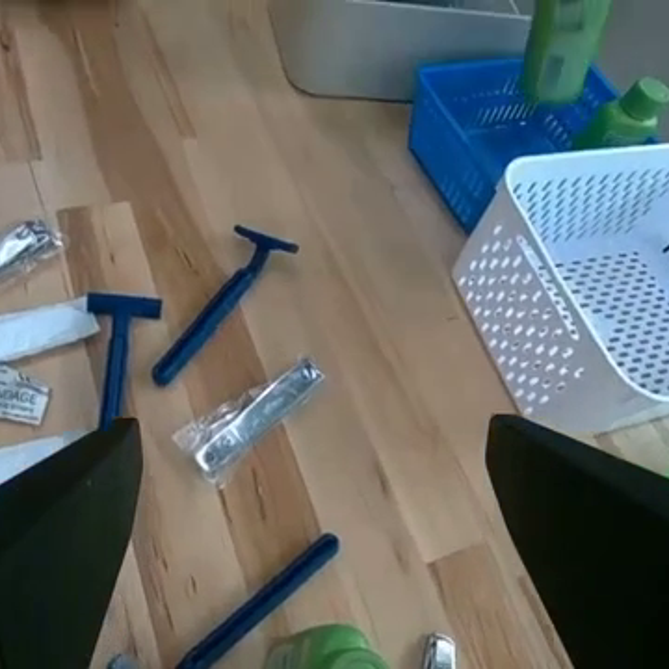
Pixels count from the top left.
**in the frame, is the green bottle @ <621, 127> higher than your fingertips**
yes

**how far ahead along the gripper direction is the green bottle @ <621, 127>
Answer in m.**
0.306 m

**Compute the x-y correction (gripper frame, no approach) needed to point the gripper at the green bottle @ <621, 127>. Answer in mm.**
right 211 mm, up 46 mm

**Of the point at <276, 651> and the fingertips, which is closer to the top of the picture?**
the fingertips

